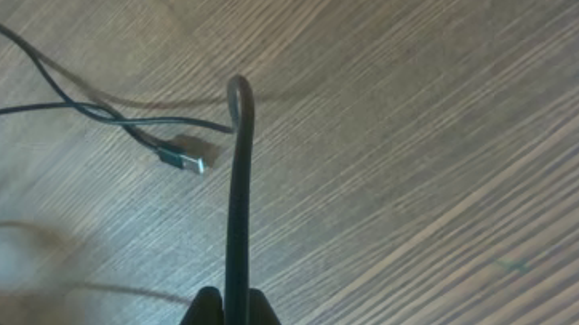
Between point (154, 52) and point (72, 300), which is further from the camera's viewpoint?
point (72, 300)

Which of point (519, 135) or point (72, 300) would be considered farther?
point (72, 300)

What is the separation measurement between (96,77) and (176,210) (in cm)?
9.9

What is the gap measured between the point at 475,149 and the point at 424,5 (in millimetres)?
77

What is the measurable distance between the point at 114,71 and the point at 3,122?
94mm

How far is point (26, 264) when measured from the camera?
34.1 cm

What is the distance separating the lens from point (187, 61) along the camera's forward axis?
0.300m

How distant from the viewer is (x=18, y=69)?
33.0cm

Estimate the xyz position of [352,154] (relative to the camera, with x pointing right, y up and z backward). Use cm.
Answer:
(3.3, 0.5, -28.2)

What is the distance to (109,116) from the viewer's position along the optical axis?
316mm

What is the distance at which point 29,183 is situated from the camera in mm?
335

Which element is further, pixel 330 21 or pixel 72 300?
pixel 72 300

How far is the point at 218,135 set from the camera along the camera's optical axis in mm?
300

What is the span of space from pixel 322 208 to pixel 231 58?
0.099 meters

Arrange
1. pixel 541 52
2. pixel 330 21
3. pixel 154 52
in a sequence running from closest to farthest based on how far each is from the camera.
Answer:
pixel 541 52 < pixel 330 21 < pixel 154 52

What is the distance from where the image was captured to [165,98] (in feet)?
1.002

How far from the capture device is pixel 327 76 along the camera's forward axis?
0.282 m

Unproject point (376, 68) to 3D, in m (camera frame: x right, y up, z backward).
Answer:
(0.045, 0.050, -0.275)

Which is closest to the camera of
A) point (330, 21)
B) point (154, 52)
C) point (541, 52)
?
point (541, 52)

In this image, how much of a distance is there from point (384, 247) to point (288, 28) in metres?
0.128

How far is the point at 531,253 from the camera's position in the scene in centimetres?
26.7

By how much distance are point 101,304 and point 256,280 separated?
4.24 inches

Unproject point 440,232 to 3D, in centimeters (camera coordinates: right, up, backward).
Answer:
(7.5, -3.5, -27.6)
